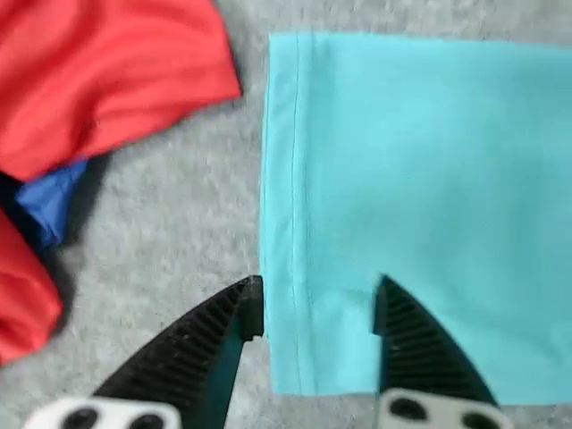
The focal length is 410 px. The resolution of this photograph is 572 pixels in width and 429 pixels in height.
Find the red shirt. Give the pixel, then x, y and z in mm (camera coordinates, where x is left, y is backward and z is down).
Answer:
[99,72], at (68, -157, -53)

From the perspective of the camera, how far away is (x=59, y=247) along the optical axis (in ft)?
0.62

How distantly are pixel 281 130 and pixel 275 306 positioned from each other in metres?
0.08

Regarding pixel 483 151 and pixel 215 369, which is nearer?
pixel 215 369

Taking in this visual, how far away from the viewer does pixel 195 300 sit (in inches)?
7.42

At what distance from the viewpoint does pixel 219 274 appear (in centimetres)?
18.6

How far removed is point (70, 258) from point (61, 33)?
97mm

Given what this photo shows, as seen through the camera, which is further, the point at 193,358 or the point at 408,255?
the point at 408,255

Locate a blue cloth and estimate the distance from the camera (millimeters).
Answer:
(49, 201), 168 millimeters

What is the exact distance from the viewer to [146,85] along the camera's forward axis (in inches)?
6.34

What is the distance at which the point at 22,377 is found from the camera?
0.650 feet

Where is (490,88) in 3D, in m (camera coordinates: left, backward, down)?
(-0.089, -0.171, -0.051)

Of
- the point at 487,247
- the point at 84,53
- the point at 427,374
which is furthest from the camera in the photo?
the point at 487,247

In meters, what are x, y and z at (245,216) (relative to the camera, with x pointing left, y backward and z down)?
(0.014, -0.182, 0.003)

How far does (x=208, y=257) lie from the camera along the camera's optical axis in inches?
7.30

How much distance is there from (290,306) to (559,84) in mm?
148

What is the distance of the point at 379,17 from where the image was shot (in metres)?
0.17

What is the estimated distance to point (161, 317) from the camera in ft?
0.62

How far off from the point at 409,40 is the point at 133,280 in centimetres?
16.1
